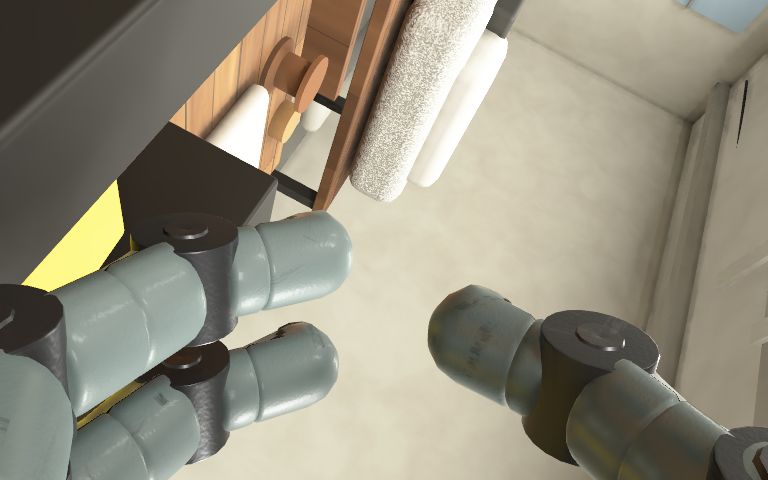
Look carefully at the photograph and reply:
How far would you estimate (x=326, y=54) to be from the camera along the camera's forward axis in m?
1.667

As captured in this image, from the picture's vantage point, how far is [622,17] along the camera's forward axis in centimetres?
561.6

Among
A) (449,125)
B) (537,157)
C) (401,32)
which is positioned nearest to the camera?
(401,32)

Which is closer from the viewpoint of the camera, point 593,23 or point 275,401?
point 275,401

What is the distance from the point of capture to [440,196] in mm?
4980

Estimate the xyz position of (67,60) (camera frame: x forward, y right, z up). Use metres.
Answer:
(0.097, -0.046, 0.026)

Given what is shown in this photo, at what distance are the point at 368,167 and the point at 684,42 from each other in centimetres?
403.5

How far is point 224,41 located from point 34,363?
0.299 feet

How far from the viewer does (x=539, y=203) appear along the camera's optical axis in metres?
5.192

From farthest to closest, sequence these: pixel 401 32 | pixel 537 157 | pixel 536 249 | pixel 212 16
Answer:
pixel 537 157, pixel 536 249, pixel 401 32, pixel 212 16

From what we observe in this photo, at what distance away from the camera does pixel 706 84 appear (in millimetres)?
5762

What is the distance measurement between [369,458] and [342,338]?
75.4 cm

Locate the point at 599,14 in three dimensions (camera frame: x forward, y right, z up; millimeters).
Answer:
(5680, 1842, 1927)

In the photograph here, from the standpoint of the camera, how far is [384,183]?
9.194 ft

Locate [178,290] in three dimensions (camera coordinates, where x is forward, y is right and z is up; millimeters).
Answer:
(92, -29, -7)

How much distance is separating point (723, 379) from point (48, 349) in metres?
4.078

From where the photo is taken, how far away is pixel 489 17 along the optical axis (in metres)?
2.275

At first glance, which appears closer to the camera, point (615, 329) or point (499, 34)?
point (615, 329)

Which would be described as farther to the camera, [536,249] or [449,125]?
[536,249]

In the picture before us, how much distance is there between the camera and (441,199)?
16.300ft

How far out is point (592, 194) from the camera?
5.381 meters

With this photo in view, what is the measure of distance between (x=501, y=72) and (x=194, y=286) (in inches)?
236.44

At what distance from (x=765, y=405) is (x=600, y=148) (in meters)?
3.091
